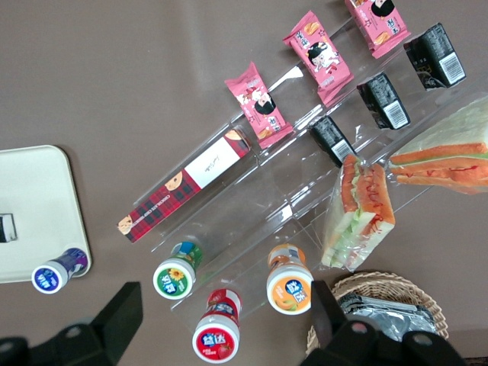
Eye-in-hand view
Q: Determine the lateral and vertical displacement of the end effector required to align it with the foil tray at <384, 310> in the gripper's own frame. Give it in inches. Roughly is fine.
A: 9 to the right; 8 down
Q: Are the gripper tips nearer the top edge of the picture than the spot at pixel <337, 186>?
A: no
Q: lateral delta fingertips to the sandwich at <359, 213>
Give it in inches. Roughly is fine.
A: 5 to the right
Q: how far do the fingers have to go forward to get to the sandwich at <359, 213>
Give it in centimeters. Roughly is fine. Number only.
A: 13
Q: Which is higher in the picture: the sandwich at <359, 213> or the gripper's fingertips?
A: the sandwich at <359, 213>
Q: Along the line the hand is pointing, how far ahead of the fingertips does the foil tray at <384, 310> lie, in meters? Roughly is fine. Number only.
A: 0.32
